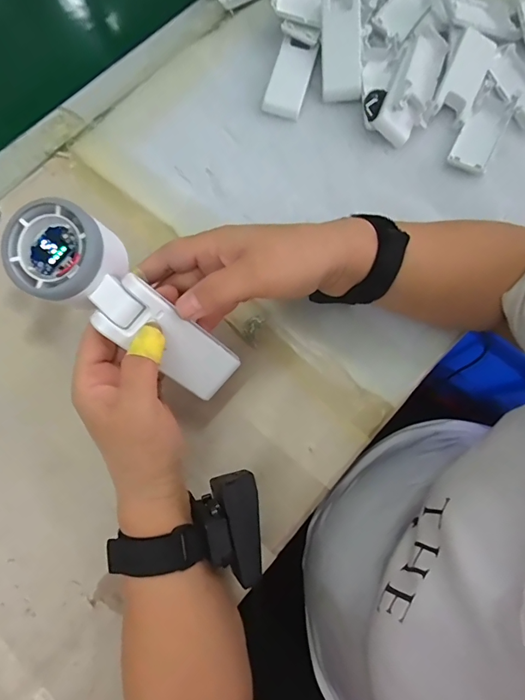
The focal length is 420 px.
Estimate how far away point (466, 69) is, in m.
0.420
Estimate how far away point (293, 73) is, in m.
0.427
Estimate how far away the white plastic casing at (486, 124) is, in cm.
42.3
